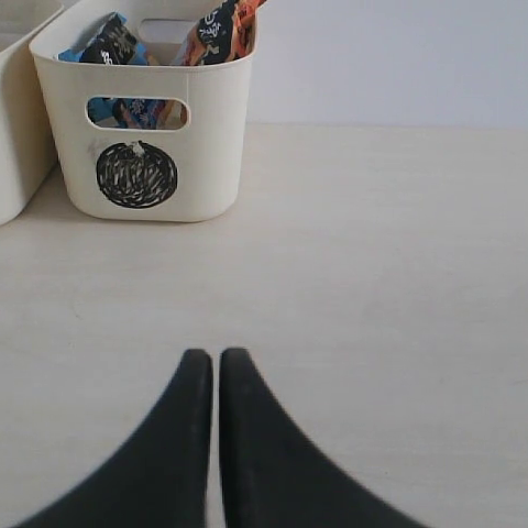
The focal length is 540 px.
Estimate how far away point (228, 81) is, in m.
0.406
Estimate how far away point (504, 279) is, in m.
0.424
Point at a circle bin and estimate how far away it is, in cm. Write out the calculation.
Location: (197, 158)
Edges: (47, 111), (246, 111)
Apparent span = 246 - 47 = 199 px
Real span ≈ 15.8 cm
Distance = focal length × real span / apparent span = 540 × 15.8 / 199 = 42.9 cm
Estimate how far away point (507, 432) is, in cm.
31.3
